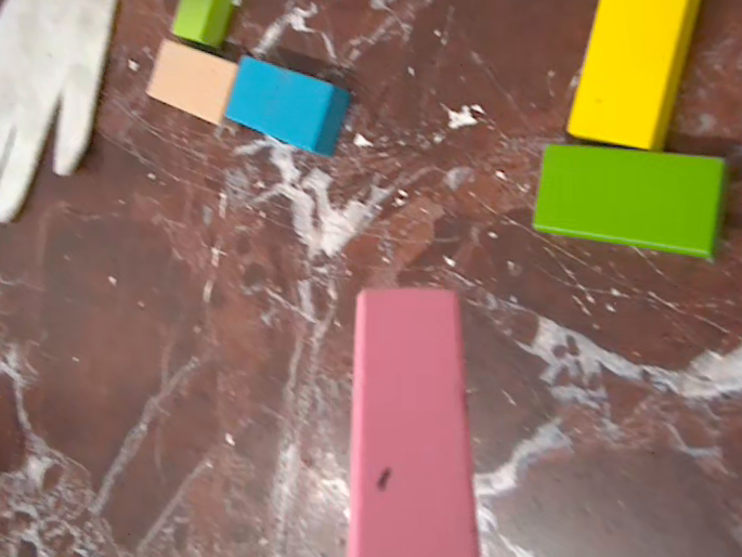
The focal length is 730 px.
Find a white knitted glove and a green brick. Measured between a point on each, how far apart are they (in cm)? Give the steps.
White knitted glove: pixel (27, 69), depth ~ 46.0 cm
Green brick: pixel (620, 196), depth ~ 24.5 cm
Difference across the image ~ 32.1 cm
Depth difference = 46.0 - 24.5 = 21.5 cm
Total distance = sqrt(difference across the image**2 + depth difference**2) = sqrt(32.1**2 + 21.5**2) = 38.6 cm
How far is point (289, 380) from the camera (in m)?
0.329
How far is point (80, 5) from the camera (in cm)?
43.6
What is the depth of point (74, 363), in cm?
41.1
